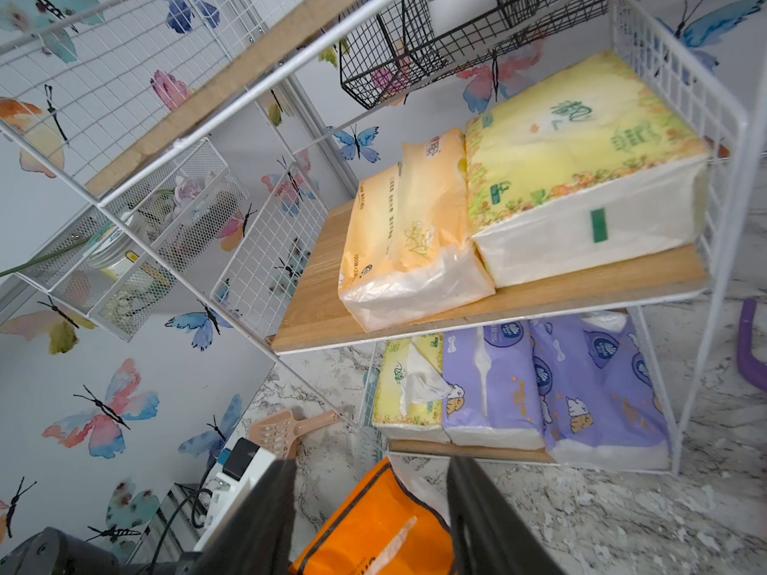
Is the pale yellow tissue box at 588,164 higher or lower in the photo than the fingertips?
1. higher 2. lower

1. higher

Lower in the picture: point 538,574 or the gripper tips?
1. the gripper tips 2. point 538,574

2. point 538,574

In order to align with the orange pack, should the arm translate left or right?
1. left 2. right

2. right

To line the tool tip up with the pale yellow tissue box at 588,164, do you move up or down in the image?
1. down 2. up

2. up

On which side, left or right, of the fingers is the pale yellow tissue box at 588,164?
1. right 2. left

1. right

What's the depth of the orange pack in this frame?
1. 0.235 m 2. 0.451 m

1. 0.235 m

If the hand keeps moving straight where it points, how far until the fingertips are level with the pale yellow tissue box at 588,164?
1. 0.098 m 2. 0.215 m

1. 0.098 m

